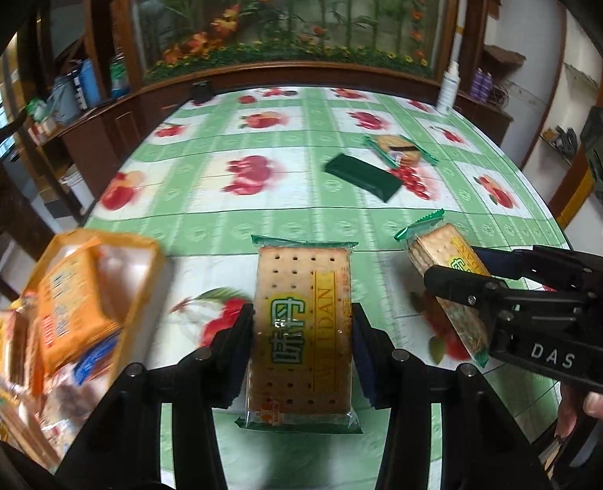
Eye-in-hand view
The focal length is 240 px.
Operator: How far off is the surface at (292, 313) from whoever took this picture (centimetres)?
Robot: 10.7 cm.
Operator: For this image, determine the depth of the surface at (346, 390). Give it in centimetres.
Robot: 9.2 cm.
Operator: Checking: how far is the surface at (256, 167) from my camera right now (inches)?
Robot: 11.7 in.
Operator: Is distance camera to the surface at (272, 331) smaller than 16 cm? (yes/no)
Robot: Yes.
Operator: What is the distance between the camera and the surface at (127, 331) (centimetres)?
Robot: 11.8 cm.
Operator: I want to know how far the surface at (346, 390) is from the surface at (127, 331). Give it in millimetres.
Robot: 137 mm.
